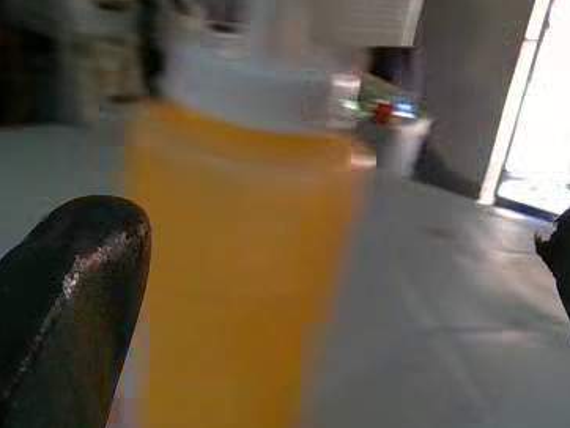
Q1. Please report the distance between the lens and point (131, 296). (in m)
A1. 0.093 m or so.

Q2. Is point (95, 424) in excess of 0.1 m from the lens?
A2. nope

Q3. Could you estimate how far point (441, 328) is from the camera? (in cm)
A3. Looks like 37.5 cm.

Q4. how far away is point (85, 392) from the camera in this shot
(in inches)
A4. 3.0 in or so.

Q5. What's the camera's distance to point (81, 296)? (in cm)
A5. 7.5 cm or so.

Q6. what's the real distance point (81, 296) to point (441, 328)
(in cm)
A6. Straight line: 32.7 cm.

